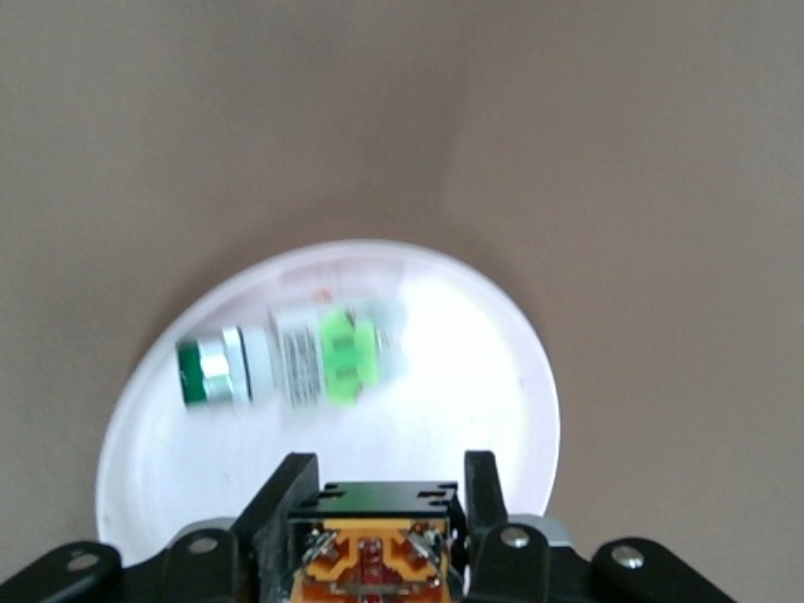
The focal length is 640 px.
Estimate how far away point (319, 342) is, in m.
0.230
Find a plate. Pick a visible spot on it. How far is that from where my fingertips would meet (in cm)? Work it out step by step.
Where the fingertips would meet: pixel (387, 486), depth: about 16.4 cm
Plate: pixel (476, 386), depth: about 28.3 cm
Forward = object depth - fingertip depth = 28.3 - 16.4 = 11.9 cm
Right of the fingertips: about 3.2 cm
Down from the fingertips: about 0.1 cm
Straight-line distance = sqrt(forward^2 + right^2 + down^2) = sqrt(11.9^2 + 3.2^2 + 0.1^2) = 12.3 cm
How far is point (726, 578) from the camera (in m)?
0.361
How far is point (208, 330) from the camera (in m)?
0.228
